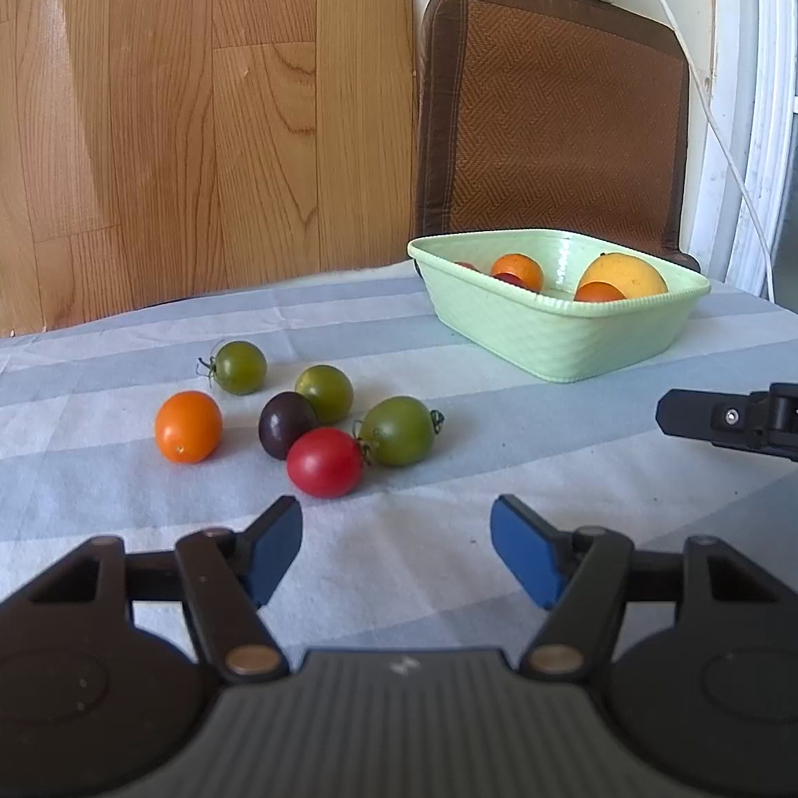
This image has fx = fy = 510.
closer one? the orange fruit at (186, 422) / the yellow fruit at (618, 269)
the orange fruit
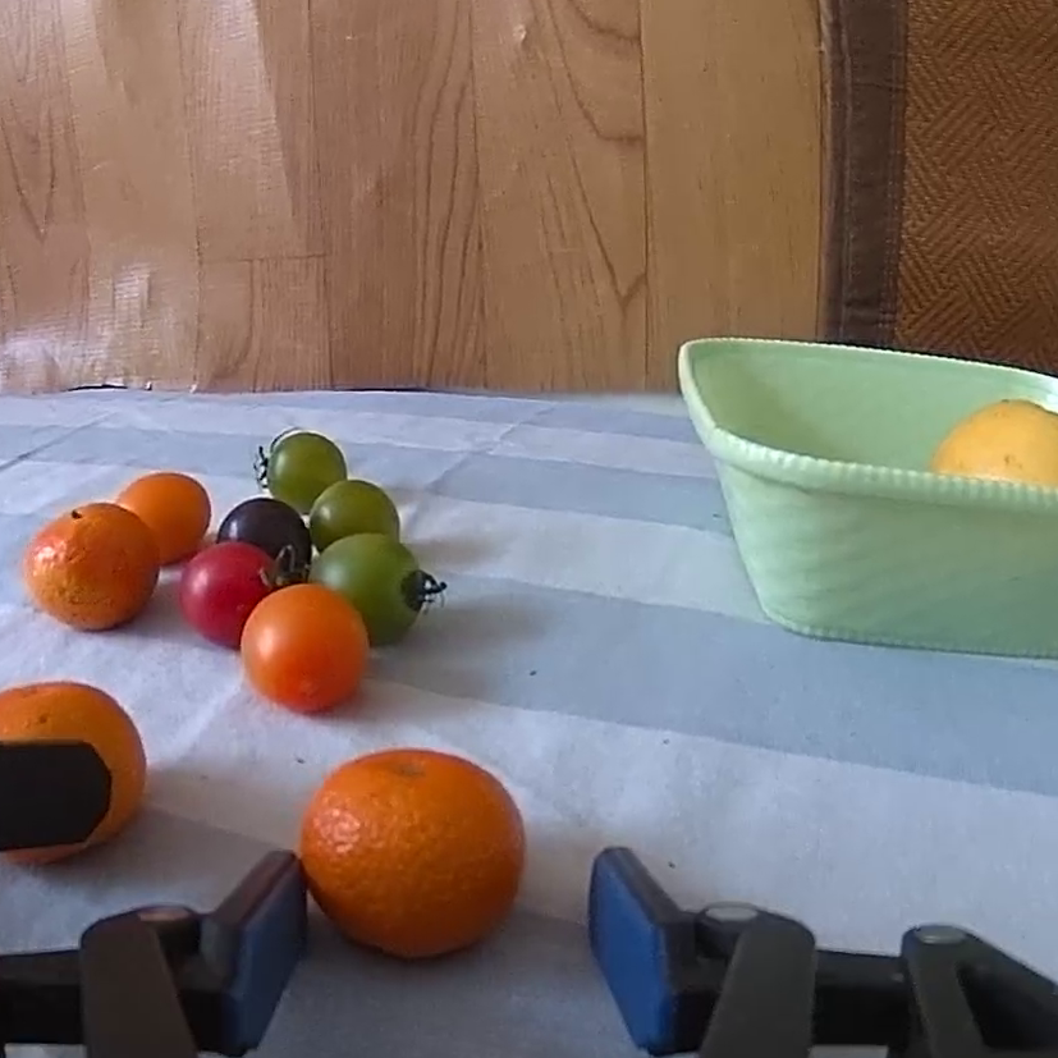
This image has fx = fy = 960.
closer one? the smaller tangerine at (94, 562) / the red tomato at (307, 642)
the red tomato
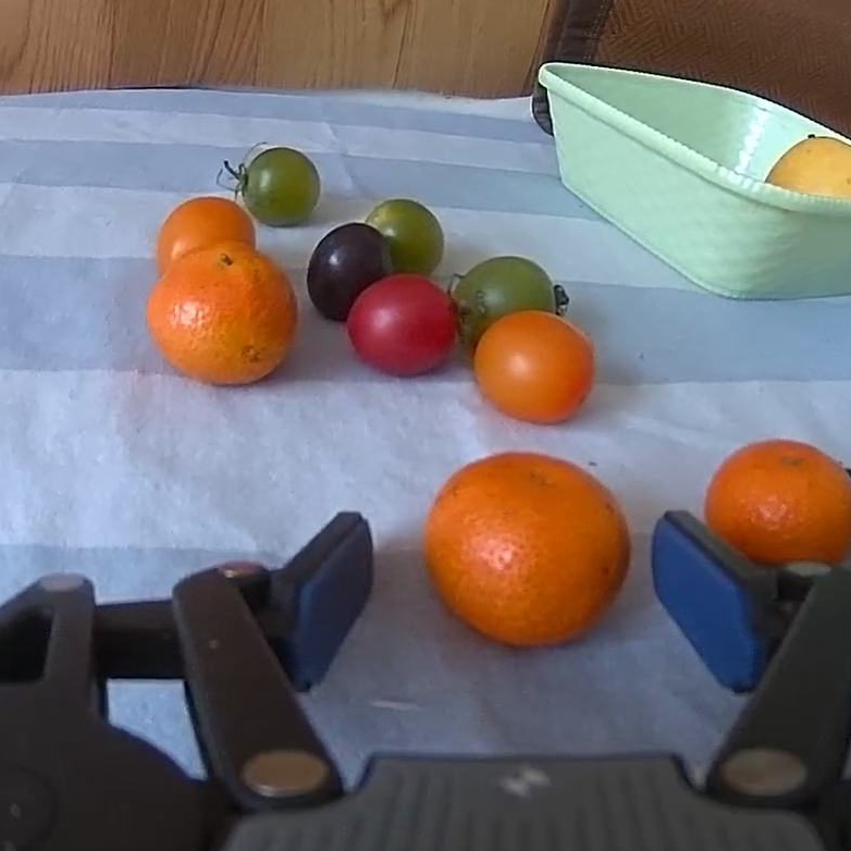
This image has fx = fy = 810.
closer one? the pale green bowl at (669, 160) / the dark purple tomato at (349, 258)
the dark purple tomato
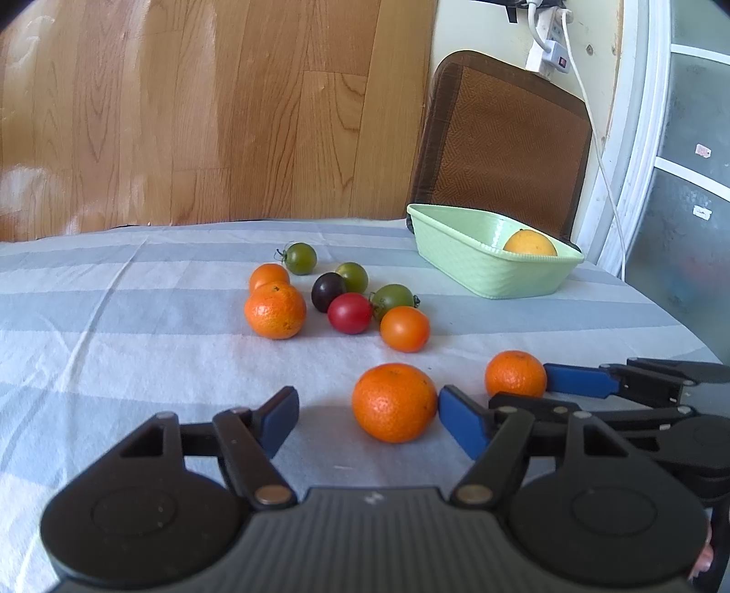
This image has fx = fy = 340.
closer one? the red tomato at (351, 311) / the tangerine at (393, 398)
the tangerine
